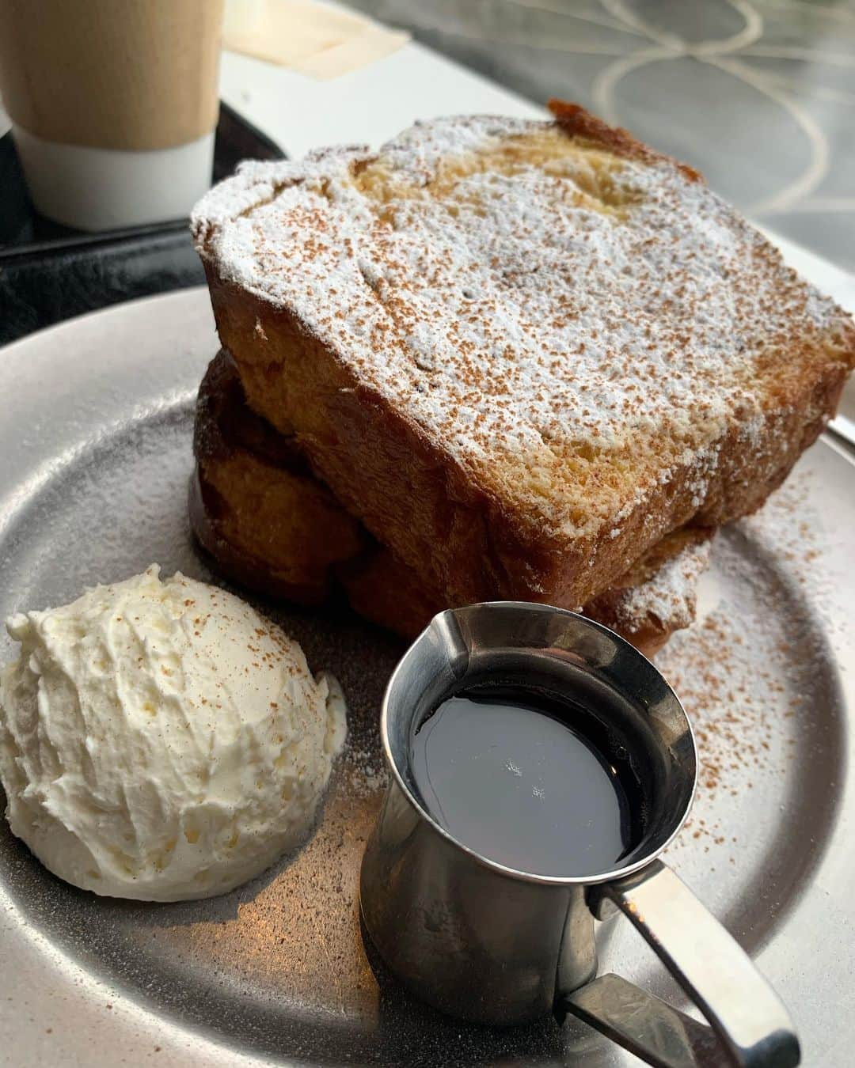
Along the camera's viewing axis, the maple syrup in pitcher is 24.5 cm out.
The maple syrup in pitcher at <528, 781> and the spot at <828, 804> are 7.8 cm apart.
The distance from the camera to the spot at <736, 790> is 29.5 cm.
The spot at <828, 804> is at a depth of 29.2 cm.
